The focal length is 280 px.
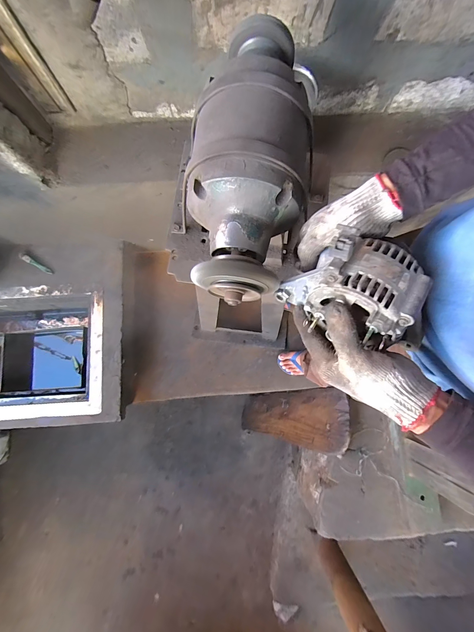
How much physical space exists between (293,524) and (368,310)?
6.921ft

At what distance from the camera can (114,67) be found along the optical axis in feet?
2.283

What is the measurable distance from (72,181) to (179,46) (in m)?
0.467

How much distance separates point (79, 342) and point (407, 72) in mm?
1586

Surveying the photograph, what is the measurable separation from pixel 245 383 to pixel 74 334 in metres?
0.840

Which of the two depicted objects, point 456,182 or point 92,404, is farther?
point 92,404

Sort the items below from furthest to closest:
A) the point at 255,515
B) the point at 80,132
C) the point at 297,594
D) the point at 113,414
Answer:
1. the point at 255,515
2. the point at 297,594
3. the point at 113,414
4. the point at 80,132

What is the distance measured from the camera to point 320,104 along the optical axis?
2.725ft

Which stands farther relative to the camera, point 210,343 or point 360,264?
point 210,343

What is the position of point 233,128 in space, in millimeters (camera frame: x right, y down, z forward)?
(-4, -218, 328)

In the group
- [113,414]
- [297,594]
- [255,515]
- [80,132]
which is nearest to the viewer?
[80,132]

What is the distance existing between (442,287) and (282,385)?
0.978 m

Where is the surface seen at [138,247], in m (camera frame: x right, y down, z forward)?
(-0.467, -0.325, 1.330)

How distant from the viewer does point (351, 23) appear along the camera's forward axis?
2.080ft

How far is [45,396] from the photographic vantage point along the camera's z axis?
116.2 centimetres

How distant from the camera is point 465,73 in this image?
2.502ft

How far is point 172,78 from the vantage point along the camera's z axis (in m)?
0.734

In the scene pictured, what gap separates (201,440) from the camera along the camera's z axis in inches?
77.95

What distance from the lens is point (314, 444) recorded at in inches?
51.81

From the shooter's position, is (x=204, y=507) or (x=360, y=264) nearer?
(x=360, y=264)

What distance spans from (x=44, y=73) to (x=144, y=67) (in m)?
0.239

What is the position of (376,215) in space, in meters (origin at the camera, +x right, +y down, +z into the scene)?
(0.156, -0.113, 0.313)

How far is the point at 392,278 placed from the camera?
287 millimetres
